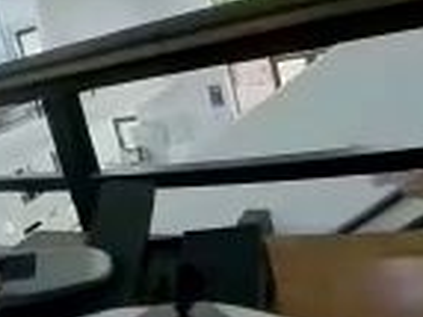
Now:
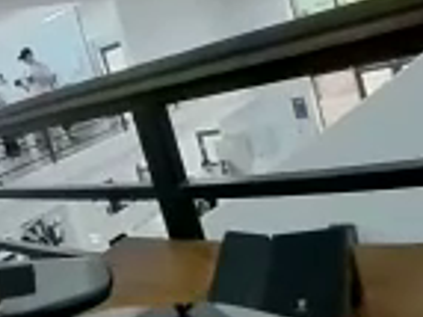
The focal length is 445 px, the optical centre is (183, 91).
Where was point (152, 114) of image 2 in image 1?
[65, 100]
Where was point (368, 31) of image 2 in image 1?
[289, 19]
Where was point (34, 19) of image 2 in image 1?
out of view
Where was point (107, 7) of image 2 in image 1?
out of view
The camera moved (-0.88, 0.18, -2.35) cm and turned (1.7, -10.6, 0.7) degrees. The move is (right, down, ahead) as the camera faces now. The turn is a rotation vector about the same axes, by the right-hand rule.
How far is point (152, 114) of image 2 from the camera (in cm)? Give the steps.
In image 1: (65, 100)
Lens distortion: small
Corrected for the turn = (65, 100) rotated by (-1.7, 10.6, -0.7) degrees = (150, 114)
Parallax in x = 150 - 152 = -2 px, too small to triangulate
Depth ≈ 82.5 cm
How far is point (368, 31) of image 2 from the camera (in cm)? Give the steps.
In image 1: (289, 19)
Lens distortion: too large to triangulate
Depth ≈ 54.0 cm
